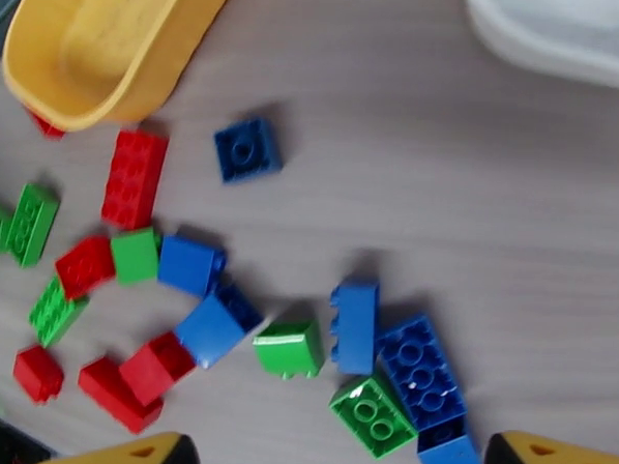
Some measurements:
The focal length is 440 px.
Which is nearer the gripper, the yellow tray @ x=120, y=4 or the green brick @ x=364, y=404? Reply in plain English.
The green brick.
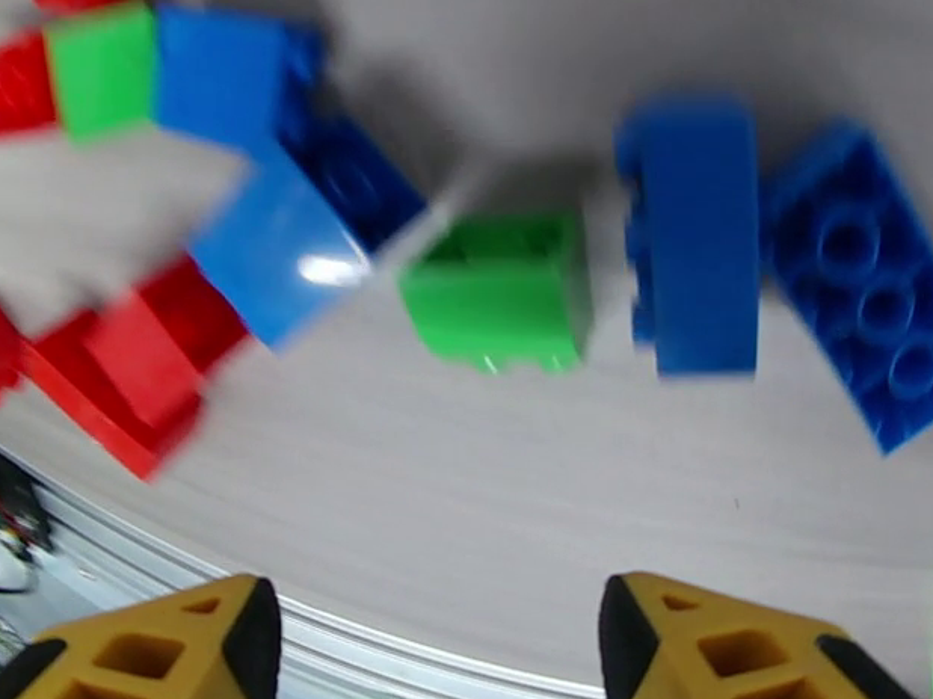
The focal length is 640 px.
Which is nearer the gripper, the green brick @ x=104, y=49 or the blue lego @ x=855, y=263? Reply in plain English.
The blue lego.
